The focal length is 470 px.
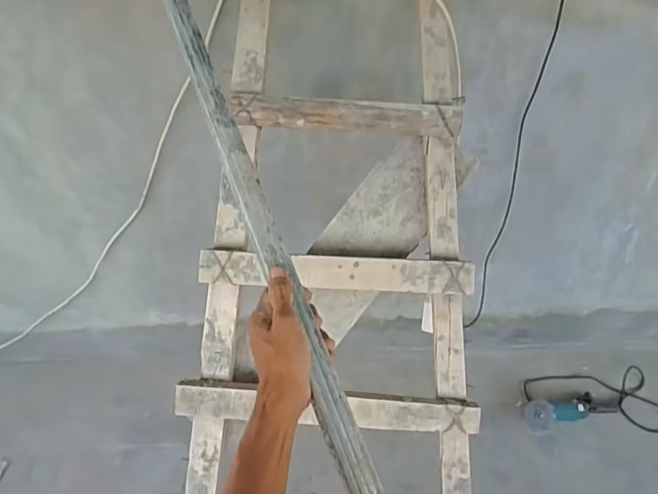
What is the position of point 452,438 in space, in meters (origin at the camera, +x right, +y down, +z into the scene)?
(0.251, 0.388, 0.983)

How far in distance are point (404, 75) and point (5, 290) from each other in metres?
1.516

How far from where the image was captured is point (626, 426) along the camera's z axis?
1.632 metres

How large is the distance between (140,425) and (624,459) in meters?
1.554

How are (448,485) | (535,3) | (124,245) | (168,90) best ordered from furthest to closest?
(124,245)
(168,90)
(535,3)
(448,485)

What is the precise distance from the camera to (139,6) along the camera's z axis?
1056 millimetres

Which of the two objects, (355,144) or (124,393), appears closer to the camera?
(355,144)

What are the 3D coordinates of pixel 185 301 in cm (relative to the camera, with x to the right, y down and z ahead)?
(-49.3, 18.4, 164.4)

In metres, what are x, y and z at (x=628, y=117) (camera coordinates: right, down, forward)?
(0.828, -0.359, 1.295)

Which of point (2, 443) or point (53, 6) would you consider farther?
point (2, 443)

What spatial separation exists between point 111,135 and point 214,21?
439 mm

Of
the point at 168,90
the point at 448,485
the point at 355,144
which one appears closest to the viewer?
the point at 448,485

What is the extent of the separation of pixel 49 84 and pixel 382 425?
1.155 meters

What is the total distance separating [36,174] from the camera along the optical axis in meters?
1.332

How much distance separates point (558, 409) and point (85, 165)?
5.588 feet

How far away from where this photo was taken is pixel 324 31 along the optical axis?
1123 millimetres

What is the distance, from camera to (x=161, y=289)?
1.626 meters

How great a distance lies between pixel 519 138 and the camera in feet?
4.276

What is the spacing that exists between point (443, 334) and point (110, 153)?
1.011 metres

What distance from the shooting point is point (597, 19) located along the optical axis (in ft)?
3.652

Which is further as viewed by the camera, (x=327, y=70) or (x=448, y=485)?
(x=327, y=70)

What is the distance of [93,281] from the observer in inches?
64.32

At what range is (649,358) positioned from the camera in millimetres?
1781
